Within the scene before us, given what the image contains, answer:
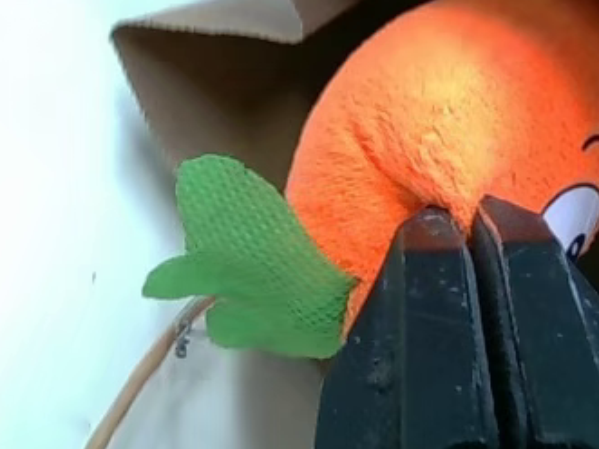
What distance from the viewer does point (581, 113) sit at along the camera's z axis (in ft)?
0.394

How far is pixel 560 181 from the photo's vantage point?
118mm

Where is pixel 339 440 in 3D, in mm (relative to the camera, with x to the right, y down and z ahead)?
(4, 18, 63)

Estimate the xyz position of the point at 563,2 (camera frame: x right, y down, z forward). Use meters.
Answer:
(0.051, -0.043, 0.131)

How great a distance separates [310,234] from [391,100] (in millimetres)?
25

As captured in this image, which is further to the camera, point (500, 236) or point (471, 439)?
point (500, 236)

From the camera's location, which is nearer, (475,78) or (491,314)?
(491,314)

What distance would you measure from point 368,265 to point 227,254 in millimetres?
25

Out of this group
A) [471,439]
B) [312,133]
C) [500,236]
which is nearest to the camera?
[471,439]

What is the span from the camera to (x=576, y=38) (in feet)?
0.416

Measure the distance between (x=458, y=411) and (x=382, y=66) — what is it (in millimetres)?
67

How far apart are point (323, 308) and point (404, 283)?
0.045 metres

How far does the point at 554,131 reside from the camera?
11.6 cm

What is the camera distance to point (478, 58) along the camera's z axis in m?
0.112

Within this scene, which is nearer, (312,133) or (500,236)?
(500,236)

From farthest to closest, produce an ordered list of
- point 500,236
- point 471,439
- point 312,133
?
point 312,133 > point 500,236 > point 471,439

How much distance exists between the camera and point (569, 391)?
2.43 inches

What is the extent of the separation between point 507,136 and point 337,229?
3.1 cm

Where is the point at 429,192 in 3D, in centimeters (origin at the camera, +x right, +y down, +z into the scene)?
(1.8, -0.4, 10.0)

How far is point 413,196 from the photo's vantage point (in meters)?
0.104

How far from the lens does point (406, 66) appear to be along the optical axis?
11.2cm

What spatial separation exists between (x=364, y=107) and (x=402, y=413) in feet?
0.196

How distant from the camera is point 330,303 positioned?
0.388ft
